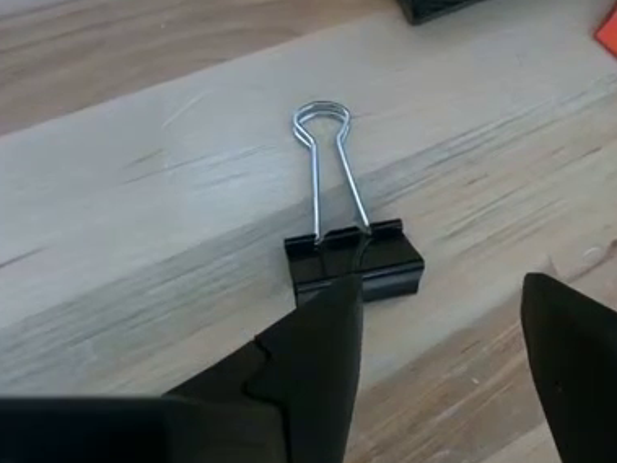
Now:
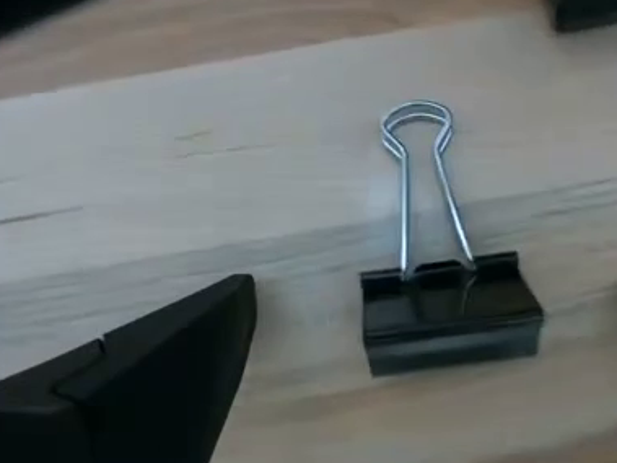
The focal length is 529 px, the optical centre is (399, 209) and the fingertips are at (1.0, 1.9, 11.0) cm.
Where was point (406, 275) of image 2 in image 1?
[319, 240]
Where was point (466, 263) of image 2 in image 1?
[363, 228]
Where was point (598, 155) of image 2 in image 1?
[457, 115]
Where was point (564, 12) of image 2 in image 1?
[417, 11]
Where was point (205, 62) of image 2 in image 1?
[128, 93]
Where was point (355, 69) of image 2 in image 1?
[261, 79]
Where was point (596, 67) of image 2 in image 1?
[444, 48]
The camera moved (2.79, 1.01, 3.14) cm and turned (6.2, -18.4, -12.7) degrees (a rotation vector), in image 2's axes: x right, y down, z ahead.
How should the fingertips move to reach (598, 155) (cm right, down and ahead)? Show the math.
In image 1: (457, 115)
Lens distortion: small
With the camera's turn undone = (457, 115) rotated by (-6.2, 18.4, 12.7) degrees = (654, 203)
Parallax in x = 654 - 598 = 56 px
Pixels from centre = 654 - 399 = 255 px
Depth = (focal length * move right - pixels from centre * move ahead) / parallax = (529 * 2.79 - 255 * 3.14) / 56 = (1475.91 - 800.7) / 56 = 675.21 / 56 = 12.1 cm
Right of the camera = (x - centre x) * depth / focal length = (598 - 399) * 12.1 / 529 = 4.6 cm
Down from the camera = (y - centre y) * depth / focal length = (155 - 209) * 12.1 / 529 = -1.2 cm
From the fingertips = (right, down, depth) - fingertips = (4.6, -1.2, 12.1) - (1.0, 1.9, 11.0) = (3.6, -3.1, 1.1) cm
Between the fingers? no
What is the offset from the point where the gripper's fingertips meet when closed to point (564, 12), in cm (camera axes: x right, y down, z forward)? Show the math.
In image 1: (417, 11)
Lens distortion: small
With the camera's turn undone = (417, 11) rotated by (-6.2, 18.4, 12.7) degrees = (630, 90)
Parallax in y = 90 - 12 = 78 px
Pixels from centre = 90 - 209 = -119 px
Depth = (focal length * move down - pixels from centre * move ahead) / parallax = (529 * 1.01 - (-119) * 3.14) / 78 = (534.29 - (-373.66)) / 78 = 907.95 / 78 = 11.6 cm
Right of the camera = (x - centre x) * depth / focal length = (564 - 399) * 11.6 / 529 = 3.6 cm
Down from the camera = (y - centre y) * depth / focal length = (12 - 209) * 11.6 / 529 = -4.3 cm
From the fingertips = (right, down, depth) - fingertips = (3.6, -4.3, 11.6) - (1.0, 1.9, 11.0) = (2.6, -6.2, 0.6) cm
Between the fingers? no
